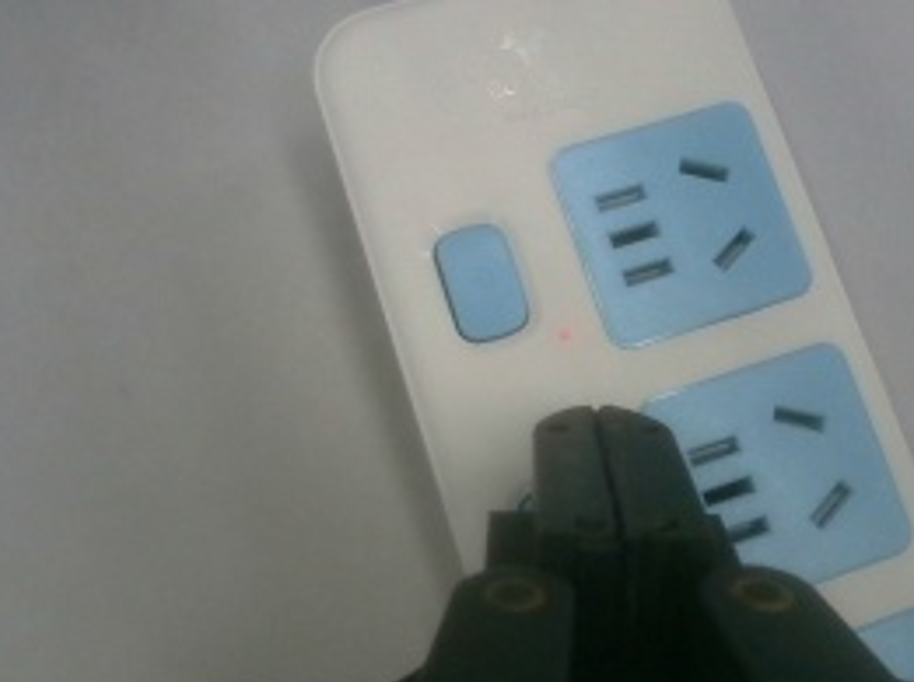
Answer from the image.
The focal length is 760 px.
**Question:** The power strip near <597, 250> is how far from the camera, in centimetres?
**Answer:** 11.8 centimetres or so.

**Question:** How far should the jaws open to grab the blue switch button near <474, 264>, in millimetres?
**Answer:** 11 millimetres or so.

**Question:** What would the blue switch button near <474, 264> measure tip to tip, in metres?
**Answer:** Somewhere around 0.018 metres.

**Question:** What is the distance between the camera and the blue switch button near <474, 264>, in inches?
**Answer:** Close to 4.6 inches.

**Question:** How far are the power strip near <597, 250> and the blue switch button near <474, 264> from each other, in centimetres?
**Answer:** 1.9 centimetres

